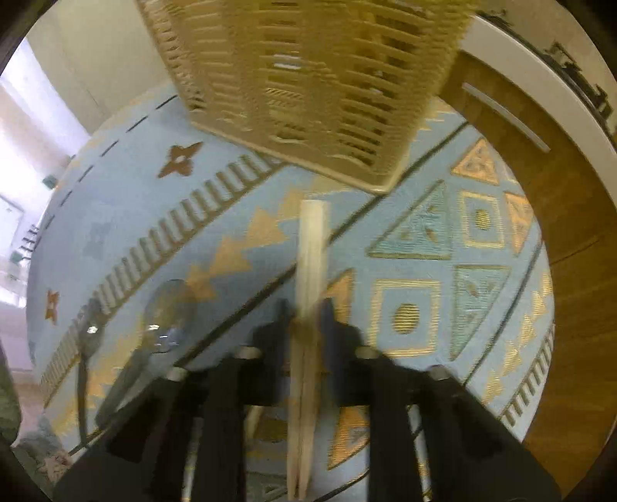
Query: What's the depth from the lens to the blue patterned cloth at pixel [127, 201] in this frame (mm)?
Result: It's about 153 mm away.
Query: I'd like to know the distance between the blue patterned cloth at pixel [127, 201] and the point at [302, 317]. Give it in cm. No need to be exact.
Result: They're about 17 cm apart.
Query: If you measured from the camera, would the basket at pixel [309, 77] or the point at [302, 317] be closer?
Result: That's the basket at pixel [309, 77].
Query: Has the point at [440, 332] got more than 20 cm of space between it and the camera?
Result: No
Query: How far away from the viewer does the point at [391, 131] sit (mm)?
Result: Roughly 101 mm from the viewpoint.
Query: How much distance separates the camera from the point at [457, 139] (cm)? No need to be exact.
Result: Somewhere near 17 cm.
